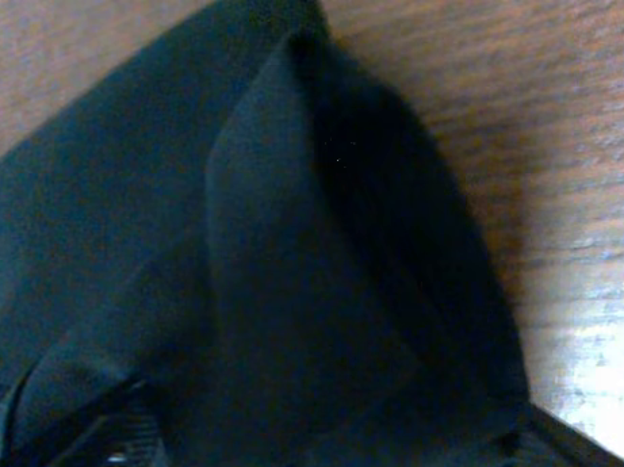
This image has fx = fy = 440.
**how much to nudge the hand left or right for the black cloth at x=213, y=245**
2.2 centimetres to the left

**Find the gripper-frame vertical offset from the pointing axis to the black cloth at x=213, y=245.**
2.9 centimetres up

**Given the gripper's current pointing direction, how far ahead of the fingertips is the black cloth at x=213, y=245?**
about 1.8 centimetres

